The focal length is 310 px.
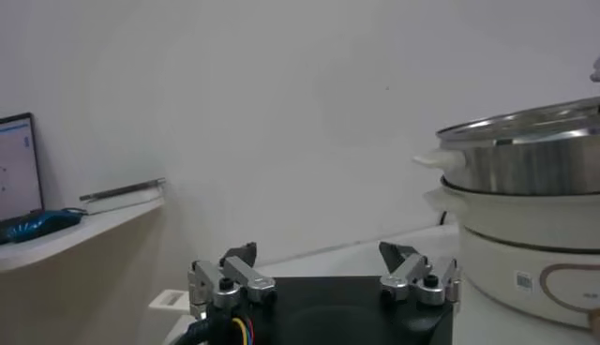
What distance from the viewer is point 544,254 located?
0.32 metres

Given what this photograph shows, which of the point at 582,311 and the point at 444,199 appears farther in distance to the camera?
the point at 444,199

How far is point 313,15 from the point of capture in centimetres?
63.9

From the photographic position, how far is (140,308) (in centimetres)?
72.6

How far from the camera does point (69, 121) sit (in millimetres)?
664

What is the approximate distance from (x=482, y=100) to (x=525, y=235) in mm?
433

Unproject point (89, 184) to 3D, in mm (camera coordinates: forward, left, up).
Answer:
(682, 468, -15)

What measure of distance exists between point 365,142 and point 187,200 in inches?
16.34

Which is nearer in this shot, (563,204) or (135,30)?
(563,204)

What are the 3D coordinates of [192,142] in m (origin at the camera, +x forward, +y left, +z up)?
(0.673, 0.234, 0.075)

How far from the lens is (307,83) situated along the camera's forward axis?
0.66m

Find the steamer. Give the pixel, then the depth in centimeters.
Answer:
(534, 159), 30.3 centimeters

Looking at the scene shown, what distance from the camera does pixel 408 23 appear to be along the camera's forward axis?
643 mm

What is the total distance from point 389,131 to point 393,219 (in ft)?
0.65

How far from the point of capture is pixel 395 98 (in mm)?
663

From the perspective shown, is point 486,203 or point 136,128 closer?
point 486,203

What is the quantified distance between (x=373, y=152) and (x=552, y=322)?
16.55 inches

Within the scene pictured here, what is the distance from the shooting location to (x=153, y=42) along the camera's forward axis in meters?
0.65
